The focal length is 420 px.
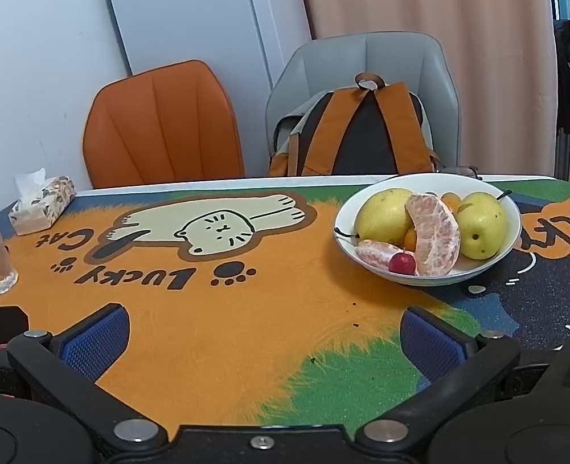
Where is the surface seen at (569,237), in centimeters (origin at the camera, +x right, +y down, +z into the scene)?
(32.8, 1.1, 41.1)

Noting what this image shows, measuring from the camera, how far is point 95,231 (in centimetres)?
66.5

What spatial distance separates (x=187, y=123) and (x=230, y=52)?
0.25 meters

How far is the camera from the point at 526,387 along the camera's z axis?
0.08 metres

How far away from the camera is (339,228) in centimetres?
45.9

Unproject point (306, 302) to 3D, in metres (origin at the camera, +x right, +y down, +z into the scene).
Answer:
(0.022, 0.071, 0.429)

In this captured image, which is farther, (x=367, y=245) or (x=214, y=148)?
(x=214, y=148)

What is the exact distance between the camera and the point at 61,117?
3.528 feet

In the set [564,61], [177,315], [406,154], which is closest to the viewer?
[177,315]

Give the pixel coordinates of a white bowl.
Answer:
[509, 249]

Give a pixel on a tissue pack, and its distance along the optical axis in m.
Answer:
(42, 203), 0.703 m

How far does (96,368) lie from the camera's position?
10.7 centimetres

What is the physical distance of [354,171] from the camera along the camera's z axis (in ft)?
2.71

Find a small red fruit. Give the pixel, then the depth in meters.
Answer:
[402, 263], 0.384 meters

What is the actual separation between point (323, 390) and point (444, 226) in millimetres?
189

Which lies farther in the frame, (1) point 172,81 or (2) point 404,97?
(1) point 172,81

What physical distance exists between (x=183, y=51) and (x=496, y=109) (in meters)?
1.16

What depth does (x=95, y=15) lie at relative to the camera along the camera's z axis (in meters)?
1.15

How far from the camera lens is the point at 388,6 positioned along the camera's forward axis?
1.38m

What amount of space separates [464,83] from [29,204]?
1.48 meters
